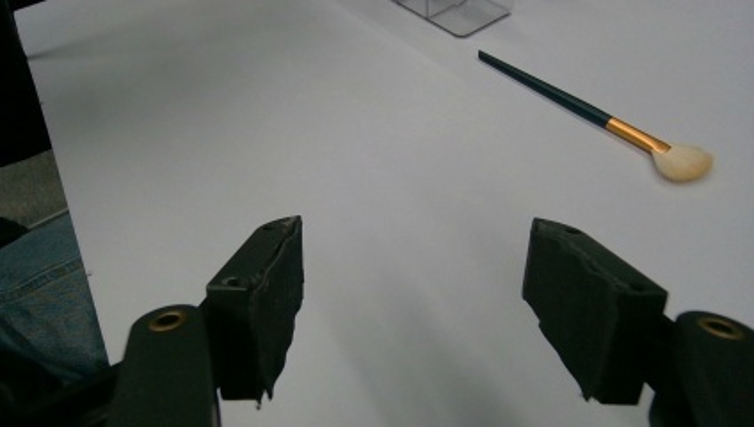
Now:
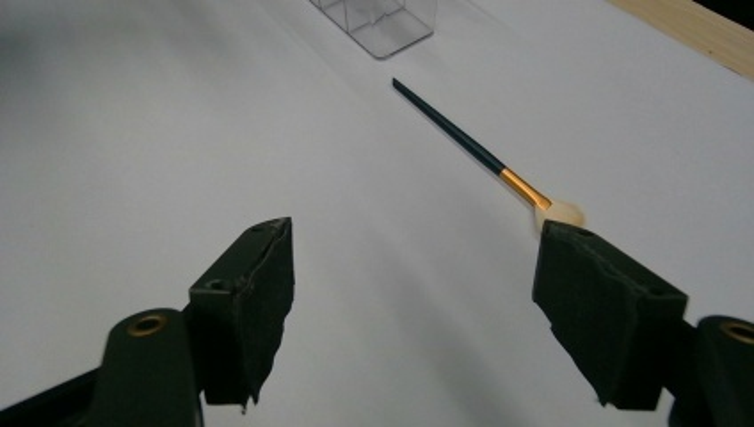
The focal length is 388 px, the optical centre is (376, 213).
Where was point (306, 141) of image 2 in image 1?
[397, 108]
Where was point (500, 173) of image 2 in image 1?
[606, 124]
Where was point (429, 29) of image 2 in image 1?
[505, 10]
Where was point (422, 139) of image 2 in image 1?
[516, 100]
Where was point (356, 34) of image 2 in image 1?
[437, 18]
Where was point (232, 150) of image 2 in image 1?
[324, 120]
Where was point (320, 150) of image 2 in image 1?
[413, 115]
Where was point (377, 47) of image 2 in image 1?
[459, 27]
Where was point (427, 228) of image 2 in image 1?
[536, 177]
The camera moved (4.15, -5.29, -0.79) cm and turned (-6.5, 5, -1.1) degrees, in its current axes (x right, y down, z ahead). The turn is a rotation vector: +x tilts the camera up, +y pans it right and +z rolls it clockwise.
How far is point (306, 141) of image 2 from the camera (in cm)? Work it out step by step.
Match in image 1: (397, 108)
Lens distortion: small
With the camera's turn undone = (397, 108) rotated by (6.5, -5, 1.1) degrees = (366, 59)
Shift in y = 59 - 141 = -82 px
Pixels from centre = 59 - 213 = -154 px
Depth = (focal length * move down - pixels from centre * move ahead) / shift = (388 * (-5.29) - (-154) * (-0.79)) / (-82) = (-2052.52 - 121.66) / (-82) = -2174.18 / (-82) = 26.5 cm
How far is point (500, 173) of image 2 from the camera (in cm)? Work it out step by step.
Match in image 1: (606, 124)
Lens distortion: small
With the camera's turn undone = (606, 124) rotated by (6.5, -5, 1.1) degrees = (571, 86)
Shift in y = 86 - 173 = -87 px
Pixels from centre = 86 - 213 = -127 px
Depth = (focal length * move down - pixels from centre * move ahead) / shift = (388 * (-5.29) - (-127) * (-0.79)) / (-87) = (-2052.52 - 100.33) / (-87) = -2152.85 / (-87) = 24.7 cm
